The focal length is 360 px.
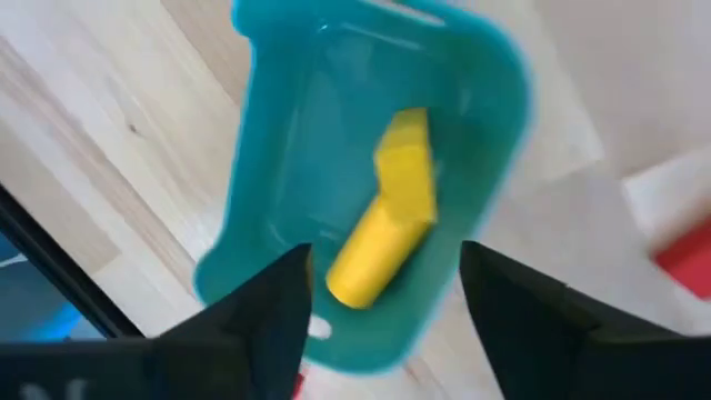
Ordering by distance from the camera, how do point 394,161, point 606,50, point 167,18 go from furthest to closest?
point 167,18
point 606,50
point 394,161

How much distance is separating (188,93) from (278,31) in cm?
7.9

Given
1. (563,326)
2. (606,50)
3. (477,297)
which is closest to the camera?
(563,326)

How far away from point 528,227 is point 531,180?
2.5 centimetres

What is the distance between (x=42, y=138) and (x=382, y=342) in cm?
24.1

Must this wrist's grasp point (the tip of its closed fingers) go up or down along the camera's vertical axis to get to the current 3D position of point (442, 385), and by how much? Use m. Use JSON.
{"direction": "down", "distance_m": 0.104}

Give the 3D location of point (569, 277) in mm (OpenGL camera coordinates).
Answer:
(115, -42, -190)

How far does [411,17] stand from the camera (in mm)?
152

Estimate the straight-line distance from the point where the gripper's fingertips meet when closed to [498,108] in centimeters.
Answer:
8.5

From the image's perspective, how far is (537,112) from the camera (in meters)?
0.16

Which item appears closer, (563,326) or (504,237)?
(563,326)

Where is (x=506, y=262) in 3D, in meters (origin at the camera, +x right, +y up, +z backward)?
(0.039, -0.016, -0.091)

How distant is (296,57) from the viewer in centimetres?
16.6

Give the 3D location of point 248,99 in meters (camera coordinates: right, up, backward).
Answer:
(-0.043, 0.041, -0.149)

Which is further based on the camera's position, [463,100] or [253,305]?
[463,100]

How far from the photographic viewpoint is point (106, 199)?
23.2cm

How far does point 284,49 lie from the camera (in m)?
0.15

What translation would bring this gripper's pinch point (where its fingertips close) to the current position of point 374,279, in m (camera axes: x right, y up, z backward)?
(0.000, -0.021, -0.066)

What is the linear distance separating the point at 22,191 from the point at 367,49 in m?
0.26

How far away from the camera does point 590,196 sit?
17.2cm

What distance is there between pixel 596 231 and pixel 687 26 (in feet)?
0.30

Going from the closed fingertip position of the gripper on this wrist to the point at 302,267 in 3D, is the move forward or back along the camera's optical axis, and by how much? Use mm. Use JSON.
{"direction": "back", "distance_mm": 20}

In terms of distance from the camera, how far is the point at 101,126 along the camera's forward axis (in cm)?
21.2

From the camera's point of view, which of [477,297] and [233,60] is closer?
[477,297]

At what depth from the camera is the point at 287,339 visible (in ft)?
0.26

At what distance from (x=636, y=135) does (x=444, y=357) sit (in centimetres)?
16.0

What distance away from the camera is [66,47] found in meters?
0.20
